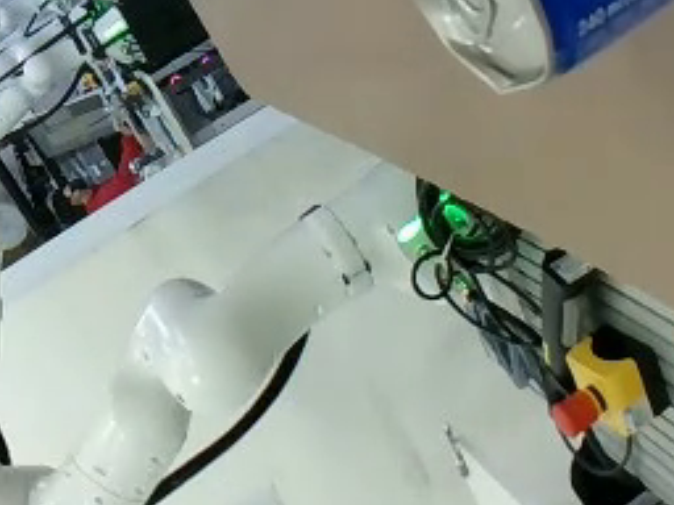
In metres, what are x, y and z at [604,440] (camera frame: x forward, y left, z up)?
(1.063, -0.315, -0.215)

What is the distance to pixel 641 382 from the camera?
0.847 m

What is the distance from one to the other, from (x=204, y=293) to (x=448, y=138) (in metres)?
0.469

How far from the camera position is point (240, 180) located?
195.0 cm

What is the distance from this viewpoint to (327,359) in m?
2.212

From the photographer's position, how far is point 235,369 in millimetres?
1005

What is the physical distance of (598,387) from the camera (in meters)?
0.861

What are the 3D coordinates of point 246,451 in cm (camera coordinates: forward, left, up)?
(221.9, 21.1, -47.4)

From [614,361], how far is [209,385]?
0.420 meters

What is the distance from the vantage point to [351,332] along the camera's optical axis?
86.79 inches

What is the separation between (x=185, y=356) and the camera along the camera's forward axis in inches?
39.15

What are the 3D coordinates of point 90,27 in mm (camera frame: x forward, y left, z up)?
(2848, 761, 713)

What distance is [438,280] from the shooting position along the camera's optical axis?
3.461ft

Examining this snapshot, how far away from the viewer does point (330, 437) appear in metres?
2.284

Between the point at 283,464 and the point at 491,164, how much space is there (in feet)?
5.752

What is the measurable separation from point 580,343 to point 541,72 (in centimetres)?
74.1
